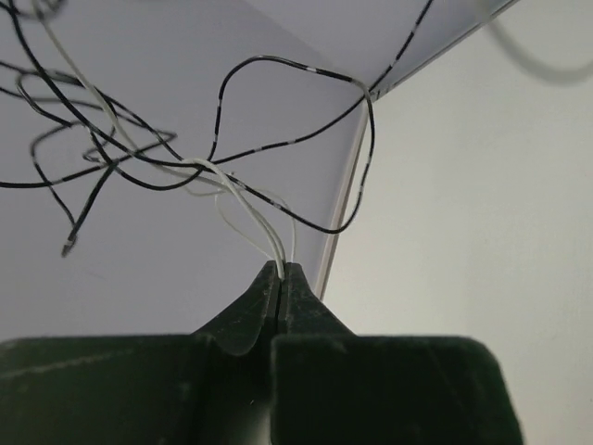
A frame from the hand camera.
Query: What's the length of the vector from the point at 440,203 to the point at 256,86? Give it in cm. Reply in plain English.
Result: Looks like 38.0 cm.
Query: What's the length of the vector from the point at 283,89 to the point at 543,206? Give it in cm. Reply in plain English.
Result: Looks like 47.7 cm.
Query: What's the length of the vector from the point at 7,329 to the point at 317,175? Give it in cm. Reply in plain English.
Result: Looks like 49.4 cm.
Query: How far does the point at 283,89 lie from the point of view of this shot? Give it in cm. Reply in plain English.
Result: Estimated at 65.9 cm.
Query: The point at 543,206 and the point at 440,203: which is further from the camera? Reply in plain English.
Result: I think the point at 440,203.
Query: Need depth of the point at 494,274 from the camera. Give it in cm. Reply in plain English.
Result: 33.9 cm, roughly.
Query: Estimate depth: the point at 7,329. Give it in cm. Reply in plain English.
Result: About 40.8 cm from the camera.
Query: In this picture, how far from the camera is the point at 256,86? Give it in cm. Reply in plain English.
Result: The depth is 63.0 cm.
